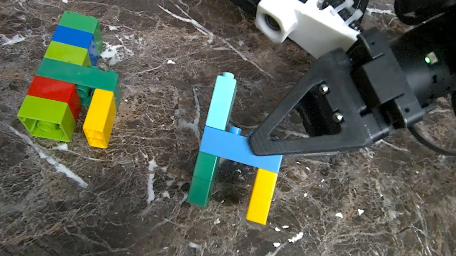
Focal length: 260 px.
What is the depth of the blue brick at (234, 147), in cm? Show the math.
Physical span ≈ 6.3 cm
Edge pixels: (202, 138), (281, 161)
Span in the image = √((281 - 202)² + (161 - 138)²) = 82 px
Distance = focal length × physical span / span in the image = 260 × 6.3 / 82 = 20.0 cm
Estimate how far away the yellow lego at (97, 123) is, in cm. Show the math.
Physical span ≈ 4.9 cm
Edge pixels: (92, 146), (107, 90)
Span in the image = √((107 - 92)² + (146 - 90)²) = 58 px
Distance = focal length × physical span / span in the image = 260 × 4.9 / 58 = 22.0 cm
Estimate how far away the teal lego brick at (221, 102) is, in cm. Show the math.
Physical span ≈ 4.3 cm
Edge pixels: (215, 128), (229, 72)
Span in the image = √((229 - 215)² + (128 - 72)²) = 58 px
Distance = focal length × physical span / span in the image = 260 × 4.3 / 58 = 19.3 cm
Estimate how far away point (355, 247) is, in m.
0.26
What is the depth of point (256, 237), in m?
0.24
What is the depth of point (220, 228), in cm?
23.8
